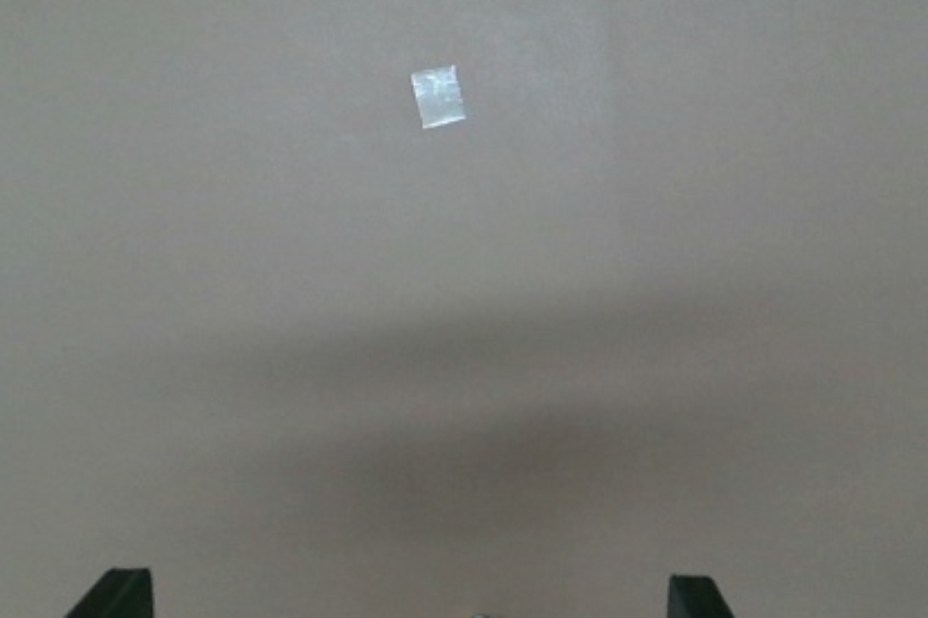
gripper advance needed to reach the small pale scrap near (x=439, y=86)	31.7 centimeters.
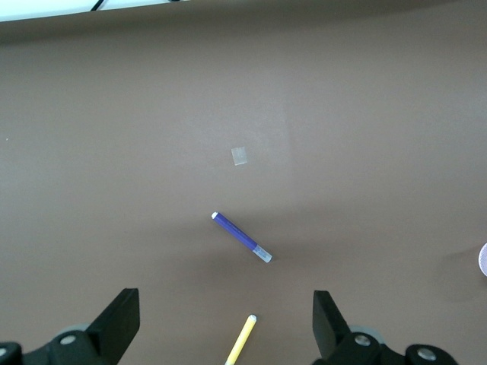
gripper advance needed to reach the small pale scrap near (x=239, y=153)	37.6 centimeters.
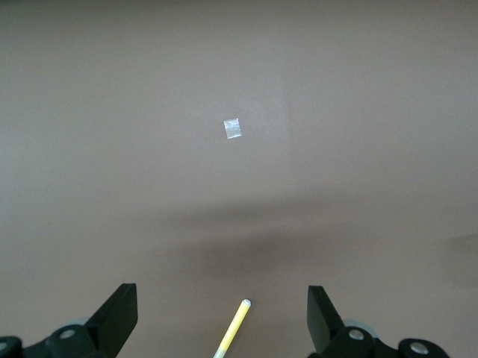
gripper advance needed to reach the small pale scrap near (x=231, y=124)	32.6 centimeters.
